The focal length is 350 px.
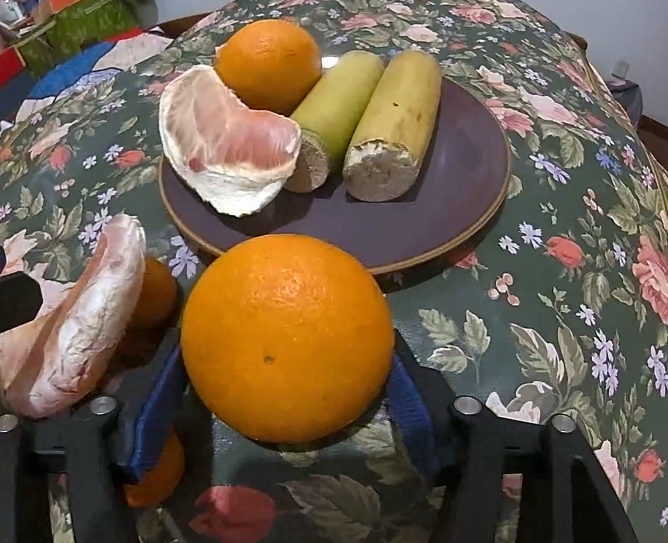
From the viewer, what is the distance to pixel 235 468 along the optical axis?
0.101 m

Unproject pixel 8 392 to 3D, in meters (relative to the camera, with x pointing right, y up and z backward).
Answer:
(-0.127, -0.053, -0.090)

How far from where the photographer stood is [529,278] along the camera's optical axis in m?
0.139

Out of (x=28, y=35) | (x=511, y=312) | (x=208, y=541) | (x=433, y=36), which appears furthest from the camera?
(x=28, y=35)

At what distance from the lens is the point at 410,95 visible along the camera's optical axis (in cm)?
15.9

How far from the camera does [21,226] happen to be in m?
0.158

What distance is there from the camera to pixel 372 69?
0.191 m

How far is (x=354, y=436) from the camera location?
4.27 inches

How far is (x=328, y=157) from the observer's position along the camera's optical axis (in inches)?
6.10

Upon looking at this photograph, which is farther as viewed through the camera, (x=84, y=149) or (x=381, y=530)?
(x=84, y=149)

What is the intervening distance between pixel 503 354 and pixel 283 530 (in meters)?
0.097

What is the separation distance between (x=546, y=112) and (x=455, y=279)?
19.7 centimetres

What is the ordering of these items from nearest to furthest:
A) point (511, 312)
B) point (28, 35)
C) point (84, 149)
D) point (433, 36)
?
point (511, 312)
point (84, 149)
point (433, 36)
point (28, 35)

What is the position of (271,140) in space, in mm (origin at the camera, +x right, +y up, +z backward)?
(-26, 56, -141)

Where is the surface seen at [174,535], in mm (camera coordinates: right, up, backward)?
(-48, -90, -84)

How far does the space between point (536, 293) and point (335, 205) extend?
0.102 m

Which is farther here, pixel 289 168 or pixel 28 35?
pixel 28 35

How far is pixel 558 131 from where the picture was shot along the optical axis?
19.7 cm

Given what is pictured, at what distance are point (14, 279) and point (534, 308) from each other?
198mm

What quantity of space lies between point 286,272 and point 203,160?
0.096m

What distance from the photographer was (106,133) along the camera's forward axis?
208mm

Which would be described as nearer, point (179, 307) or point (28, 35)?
point (179, 307)

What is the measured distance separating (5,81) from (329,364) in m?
1.174
